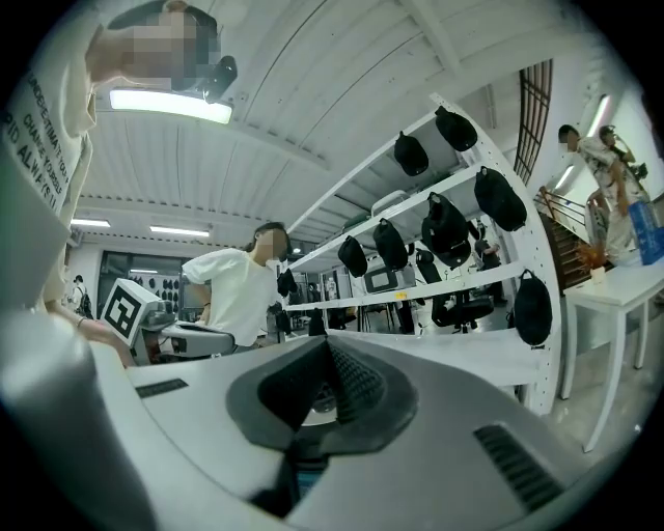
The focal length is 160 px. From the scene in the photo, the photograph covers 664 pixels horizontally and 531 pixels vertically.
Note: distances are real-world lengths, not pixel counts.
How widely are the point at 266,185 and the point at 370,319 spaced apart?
3.563 meters

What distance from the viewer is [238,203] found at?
2.617 metres

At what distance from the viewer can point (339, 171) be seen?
2.032 metres

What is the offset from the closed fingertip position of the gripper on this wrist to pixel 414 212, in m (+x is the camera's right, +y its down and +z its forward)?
(0.458, -0.310, 0.642)

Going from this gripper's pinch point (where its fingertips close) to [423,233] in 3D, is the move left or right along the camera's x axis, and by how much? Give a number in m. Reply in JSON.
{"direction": "right", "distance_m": 0.411}

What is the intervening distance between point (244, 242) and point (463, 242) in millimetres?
4923

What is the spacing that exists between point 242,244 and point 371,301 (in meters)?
4.666

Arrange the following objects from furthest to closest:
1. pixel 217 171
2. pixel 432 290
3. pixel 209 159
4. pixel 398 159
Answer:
pixel 217 171, pixel 209 159, pixel 398 159, pixel 432 290

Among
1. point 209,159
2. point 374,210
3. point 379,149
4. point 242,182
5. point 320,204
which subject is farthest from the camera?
point 242,182

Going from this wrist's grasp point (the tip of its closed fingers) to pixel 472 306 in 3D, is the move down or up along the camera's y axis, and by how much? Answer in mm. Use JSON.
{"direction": "down", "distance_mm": 341}

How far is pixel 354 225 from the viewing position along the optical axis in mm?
1225

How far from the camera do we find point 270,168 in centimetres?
200.4

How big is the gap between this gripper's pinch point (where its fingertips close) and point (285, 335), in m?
1.775

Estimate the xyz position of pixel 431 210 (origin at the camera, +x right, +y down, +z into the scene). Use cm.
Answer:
(42.9, -21.3, 57.5)

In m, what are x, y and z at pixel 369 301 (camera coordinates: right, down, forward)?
(0.231, 0.229, 0.854)

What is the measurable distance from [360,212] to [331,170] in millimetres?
1013

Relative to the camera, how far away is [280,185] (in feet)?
7.816

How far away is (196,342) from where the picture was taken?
0.480ft

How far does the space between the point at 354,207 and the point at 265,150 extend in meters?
1.426

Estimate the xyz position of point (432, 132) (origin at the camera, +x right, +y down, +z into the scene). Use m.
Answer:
(0.607, -0.757, 0.667)

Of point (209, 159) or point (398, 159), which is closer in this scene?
point (398, 159)

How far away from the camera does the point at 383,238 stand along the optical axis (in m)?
0.711

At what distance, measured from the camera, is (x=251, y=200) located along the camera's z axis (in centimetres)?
261.9

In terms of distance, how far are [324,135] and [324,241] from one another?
54.83 inches

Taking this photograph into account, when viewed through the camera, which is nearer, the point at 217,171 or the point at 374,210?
the point at 374,210

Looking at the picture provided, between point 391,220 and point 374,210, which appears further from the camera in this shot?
point 374,210

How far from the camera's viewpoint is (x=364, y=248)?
1.334 metres
